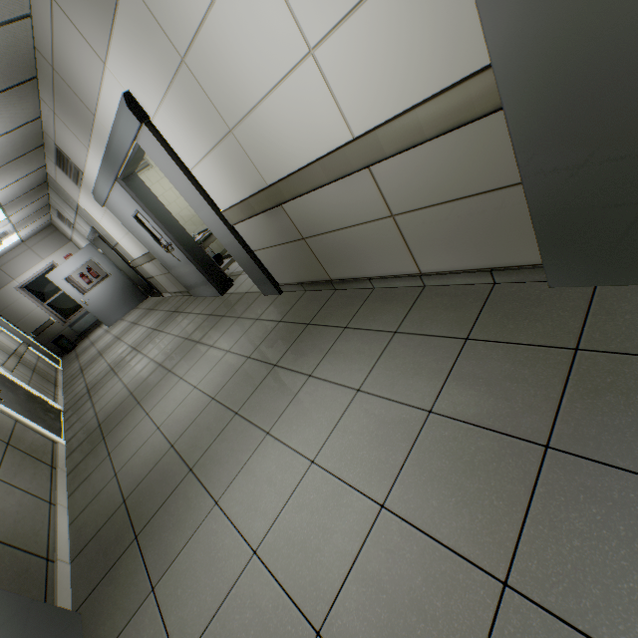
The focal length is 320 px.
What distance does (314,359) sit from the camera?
8.26ft

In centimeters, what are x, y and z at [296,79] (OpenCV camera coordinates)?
(-13, -137, 182)

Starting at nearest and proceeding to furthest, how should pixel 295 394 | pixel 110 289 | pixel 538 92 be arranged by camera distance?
1. pixel 538 92
2. pixel 295 394
3. pixel 110 289

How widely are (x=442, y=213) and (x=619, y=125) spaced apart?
2.75 ft

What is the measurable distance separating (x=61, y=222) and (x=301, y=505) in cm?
1146

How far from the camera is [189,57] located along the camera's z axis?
2.15 metres

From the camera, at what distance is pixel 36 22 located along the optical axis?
2.87 meters

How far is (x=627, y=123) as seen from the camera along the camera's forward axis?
3.70 ft

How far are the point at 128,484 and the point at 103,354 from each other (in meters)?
5.74

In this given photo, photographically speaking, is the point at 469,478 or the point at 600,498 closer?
the point at 600,498

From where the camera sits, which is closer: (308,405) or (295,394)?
(308,405)

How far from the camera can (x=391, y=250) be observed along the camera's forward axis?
238 centimetres

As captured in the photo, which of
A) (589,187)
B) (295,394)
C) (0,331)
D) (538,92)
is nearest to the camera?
(538,92)

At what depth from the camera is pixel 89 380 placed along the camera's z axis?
621cm

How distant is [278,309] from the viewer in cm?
363

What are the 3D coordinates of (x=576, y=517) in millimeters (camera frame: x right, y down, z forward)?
(841, 649, 1041)

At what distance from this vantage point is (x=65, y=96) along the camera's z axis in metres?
3.57

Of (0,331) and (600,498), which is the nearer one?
(600,498)

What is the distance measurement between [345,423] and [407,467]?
475 mm

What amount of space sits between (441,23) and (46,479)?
4.66 meters

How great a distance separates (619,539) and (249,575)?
57.4 inches

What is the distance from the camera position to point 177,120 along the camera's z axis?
2.71 meters

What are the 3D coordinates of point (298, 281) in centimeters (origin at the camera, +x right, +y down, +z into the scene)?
(-23, -42, 356)
